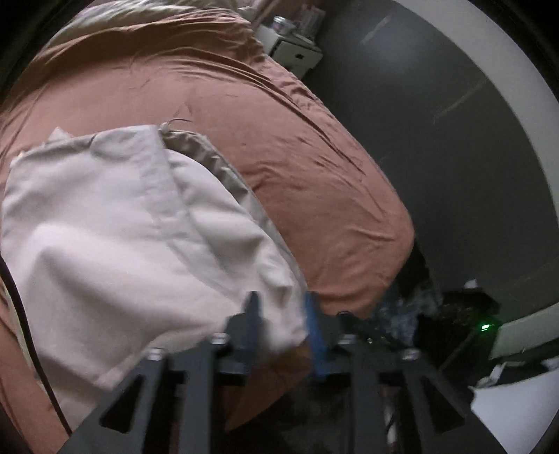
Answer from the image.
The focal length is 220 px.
<question>How far off is the spot at pixel [375, 147] from whoever took this picture? Reply in plain English.</question>
<answer>Roughly 123.7 cm.</answer>
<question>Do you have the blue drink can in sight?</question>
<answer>No.</answer>
<question>Compare the dark grey floor located at [437, 122] with the spot at pixel [130, 195]: which one is closer to the camera? Reply in plain English.</question>
<answer>Pretty sure it's the spot at pixel [130, 195].</answer>
<question>Please tell me the depth of the spot at pixel [370, 124] as seen from the camera. Reply in plain English.</question>
<answer>It's about 118.2 cm away.</answer>
